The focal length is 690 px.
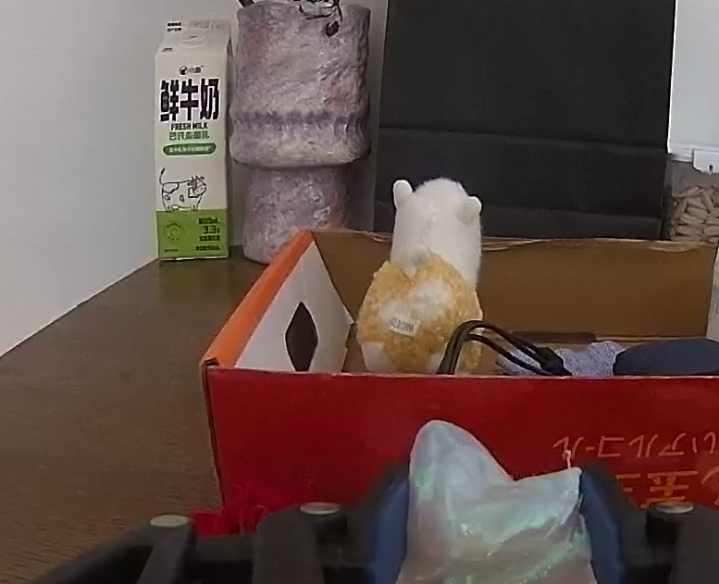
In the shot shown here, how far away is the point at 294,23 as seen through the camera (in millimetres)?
565

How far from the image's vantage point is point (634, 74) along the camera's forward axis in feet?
1.746

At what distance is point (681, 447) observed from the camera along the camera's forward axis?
0.216 meters

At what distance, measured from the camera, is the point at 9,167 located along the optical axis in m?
0.783

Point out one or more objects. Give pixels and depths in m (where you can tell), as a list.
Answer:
- brown counter (43, 411): 0.349 m
- white-and-yellow plush alpaca (427, 291): 0.303 m
- black paper bag (533, 78): 0.555 m
- crumpled iridescent plastic bag (496, 577): 0.124 m
- red fabric flower (228, 522)
- red cardboard box (598, 429): 0.216 m

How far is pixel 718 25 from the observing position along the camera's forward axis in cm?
60.3

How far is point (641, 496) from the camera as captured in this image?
22.4cm

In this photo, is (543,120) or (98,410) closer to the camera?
(98,410)

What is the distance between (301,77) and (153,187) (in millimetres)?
262

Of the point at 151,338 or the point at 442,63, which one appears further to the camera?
the point at 442,63

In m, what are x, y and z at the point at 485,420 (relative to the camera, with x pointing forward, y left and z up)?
(0.217, -0.040, -0.041)

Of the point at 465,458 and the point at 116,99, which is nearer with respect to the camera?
the point at 465,458

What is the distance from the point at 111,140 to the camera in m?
0.750

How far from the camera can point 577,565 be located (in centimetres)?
12.2

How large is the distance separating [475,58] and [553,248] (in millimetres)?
221

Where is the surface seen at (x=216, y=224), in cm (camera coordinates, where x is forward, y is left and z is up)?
(65.8, 14.0, 6.4)

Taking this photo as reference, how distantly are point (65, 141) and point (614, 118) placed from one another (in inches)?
23.98

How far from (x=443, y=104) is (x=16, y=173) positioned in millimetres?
547
